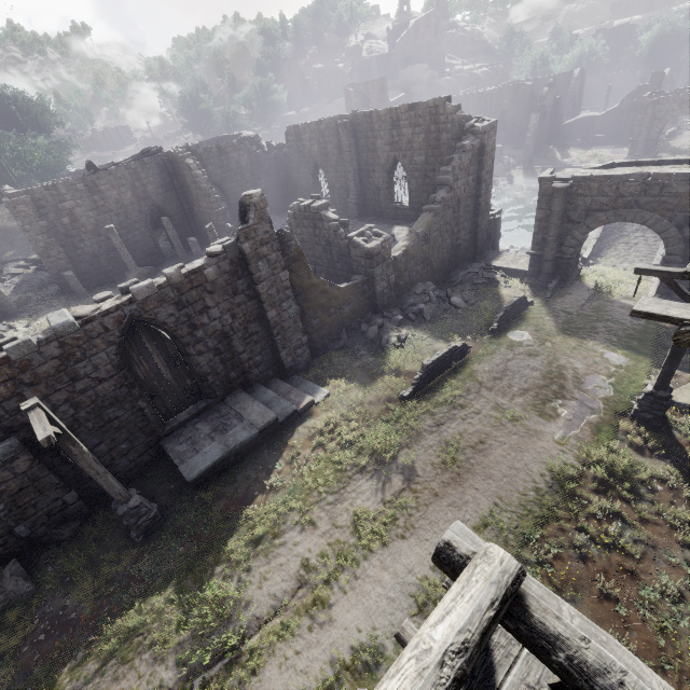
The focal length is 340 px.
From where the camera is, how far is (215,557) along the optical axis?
27.9 feet

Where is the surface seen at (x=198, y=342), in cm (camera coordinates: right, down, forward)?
(-476, -9, 1123)

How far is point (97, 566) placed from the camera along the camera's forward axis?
8953 mm

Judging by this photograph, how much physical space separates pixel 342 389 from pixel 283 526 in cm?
535

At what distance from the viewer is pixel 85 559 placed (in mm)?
9039

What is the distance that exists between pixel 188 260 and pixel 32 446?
1981 cm

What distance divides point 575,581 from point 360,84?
58.6 meters

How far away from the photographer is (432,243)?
18.8m

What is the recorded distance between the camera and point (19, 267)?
27.7m

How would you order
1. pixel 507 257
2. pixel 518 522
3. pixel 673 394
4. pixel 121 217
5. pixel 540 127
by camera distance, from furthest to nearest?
pixel 540 127, pixel 121 217, pixel 507 257, pixel 673 394, pixel 518 522

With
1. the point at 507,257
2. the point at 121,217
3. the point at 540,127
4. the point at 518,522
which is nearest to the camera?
the point at 518,522

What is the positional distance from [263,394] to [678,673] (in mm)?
11705

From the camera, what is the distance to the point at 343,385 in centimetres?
1320

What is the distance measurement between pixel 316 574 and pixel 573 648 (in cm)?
626

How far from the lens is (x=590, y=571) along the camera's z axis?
7234mm

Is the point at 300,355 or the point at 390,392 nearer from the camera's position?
the point at 390,392

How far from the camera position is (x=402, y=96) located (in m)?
56.7

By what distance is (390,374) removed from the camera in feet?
44.3

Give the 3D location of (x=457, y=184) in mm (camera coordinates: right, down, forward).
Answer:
(6108, -8679, 18703)

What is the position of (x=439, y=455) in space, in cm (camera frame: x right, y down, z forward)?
(272, 318, 994)

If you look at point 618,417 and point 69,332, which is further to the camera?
point 618,417

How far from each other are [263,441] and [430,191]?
62.5 feet

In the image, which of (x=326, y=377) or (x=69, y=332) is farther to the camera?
(x=326, y=377)
